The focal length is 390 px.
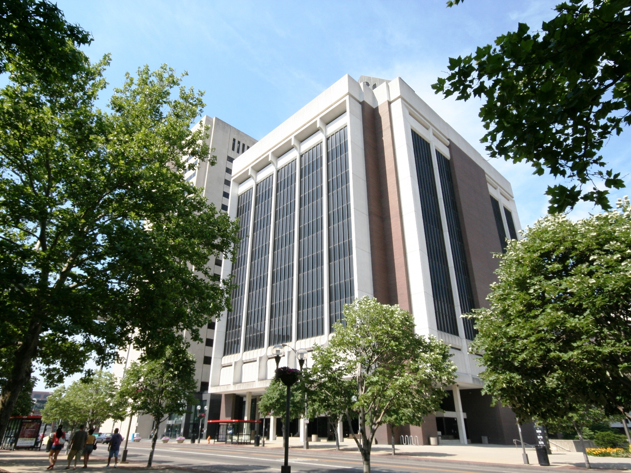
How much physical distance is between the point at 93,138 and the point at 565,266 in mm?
18414

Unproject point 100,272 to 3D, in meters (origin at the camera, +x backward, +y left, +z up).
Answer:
(-12.92, 7.19, -1.19)

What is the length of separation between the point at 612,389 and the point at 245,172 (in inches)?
2380

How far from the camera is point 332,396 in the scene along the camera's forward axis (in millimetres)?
16078

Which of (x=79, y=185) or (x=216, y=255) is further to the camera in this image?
(x=216, y=255)

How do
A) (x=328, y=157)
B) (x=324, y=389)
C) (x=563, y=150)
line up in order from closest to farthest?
(x=563, y=150)
(x=324, y=389)
(x=328, y=157)

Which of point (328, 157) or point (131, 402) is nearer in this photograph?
point (131, 402)

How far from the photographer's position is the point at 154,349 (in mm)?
14508

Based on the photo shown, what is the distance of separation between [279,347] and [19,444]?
33.1 metres

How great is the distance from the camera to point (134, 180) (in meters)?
13.9

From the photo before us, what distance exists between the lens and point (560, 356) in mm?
13017

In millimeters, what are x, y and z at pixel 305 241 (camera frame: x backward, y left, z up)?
(-52046, 1417, -678)

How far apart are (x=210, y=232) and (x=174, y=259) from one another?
194 centimetres

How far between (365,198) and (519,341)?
36.7 metres

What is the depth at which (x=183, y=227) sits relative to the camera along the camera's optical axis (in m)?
14.8

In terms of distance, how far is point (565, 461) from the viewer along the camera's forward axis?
2478cm

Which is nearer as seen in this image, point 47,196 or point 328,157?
point 47,196

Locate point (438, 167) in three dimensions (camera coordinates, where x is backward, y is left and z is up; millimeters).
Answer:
(-55461, -17345, 9812)

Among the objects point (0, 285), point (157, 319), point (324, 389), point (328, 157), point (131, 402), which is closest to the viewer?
point (0, 285)

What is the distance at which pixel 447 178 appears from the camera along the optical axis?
188ft

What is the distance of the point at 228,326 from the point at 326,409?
147 ft

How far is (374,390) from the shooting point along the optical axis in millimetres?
14800

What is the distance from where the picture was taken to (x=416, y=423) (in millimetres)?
20973
